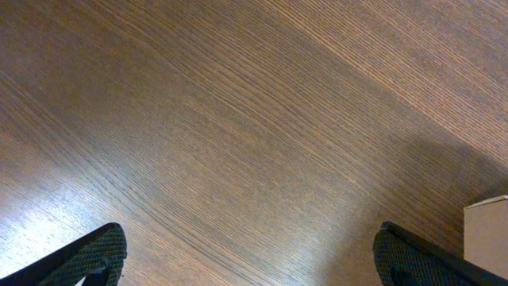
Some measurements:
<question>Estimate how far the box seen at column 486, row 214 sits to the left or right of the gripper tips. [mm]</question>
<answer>right by 221 mm</answer>
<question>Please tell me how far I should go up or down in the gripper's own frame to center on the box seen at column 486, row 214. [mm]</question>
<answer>down by 96 mm</answer>
